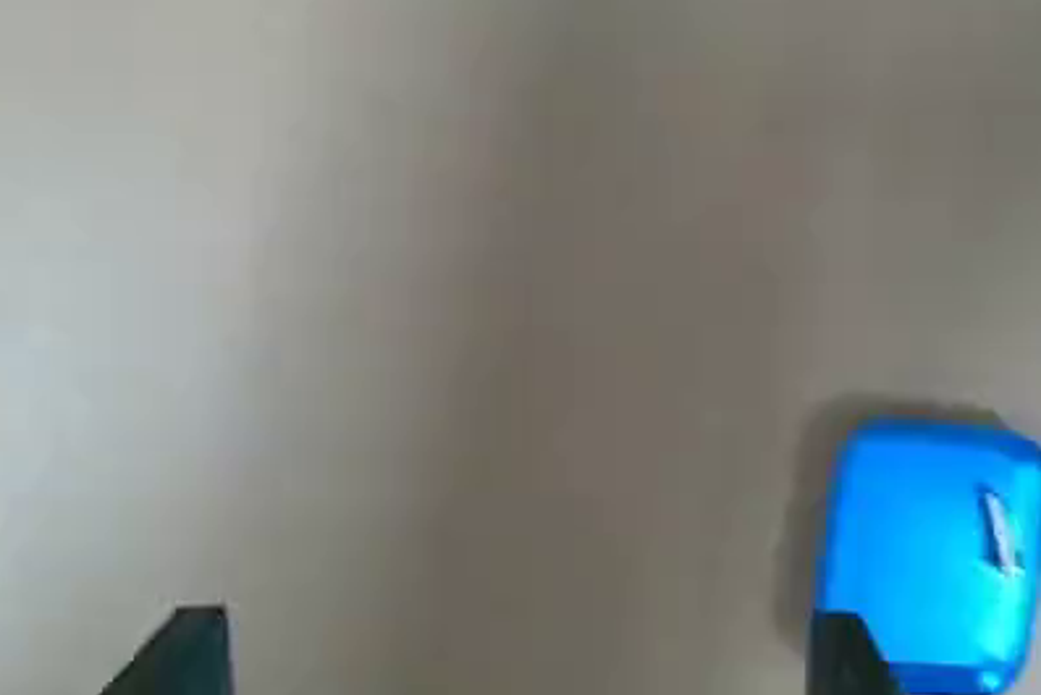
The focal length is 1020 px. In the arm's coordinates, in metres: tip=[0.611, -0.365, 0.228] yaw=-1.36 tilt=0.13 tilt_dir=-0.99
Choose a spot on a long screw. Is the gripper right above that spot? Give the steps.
Long screw: pixel (997, 528)
Spot straight below the gripper: (491, 386)
Offset right in the image ≈ 0.182 m
Offset up in the image ≈ -0.051 m
Image right, in the arm's axes = (cos(yaw), sin(yaw)) = (cos(-1.36), sin(-1.36)) = (0.209, -0.978)
Image up, in the arm's axes = (-sin(yaw), cos(yaw)) = (0.978, 0.209)
Move = offset right × image right + offset up × image up = 0.182 × (0.209, -0.978) + (-0.051) × (0.978, 0.209) = (-0.012, -0.189) m
Goal = tip + move = (0.611, -0.365) + (-0.012, -0.189) = (0.599, -0.554) m
Distance to move = √((-0.012)² + (-0.189)²) = 0.189 m
Lined up (within 0.02 m)? 0.189 ≥ 0.02, so no
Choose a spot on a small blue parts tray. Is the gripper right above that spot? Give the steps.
Small blue parts tray: pixel (934, 557)
Spot straight below the gripper: (491, 386)
Offset right in the image ≈ 0.160 m
Offset up in the image ≈ -0.062 m
Image right, in the arm's axes = (cos(yaw), sin(yaw)) = (cos(-1.36), sin(-1.36)) = (0.209, -0.978)
Image up, in the arm's axes = (-sin(yaw), cos(yaw)) = (0.978, 0.209)
Move = offset right × image right + offset up × image up = 0.160 × (0.209, -0.978) + (-0.062) × (0.978, 0.209) = (-0.027, -0.169) m
Goal = tip + move = (0.611, -0.365) + (-0.027, -0.169) = (0.584, -0.534) m
Distance to move = √((-0.027)² + (-0.169)²) = 0.171 m
Lined up (within 0.02 m)? 0.171 ≥ 0.02, so no
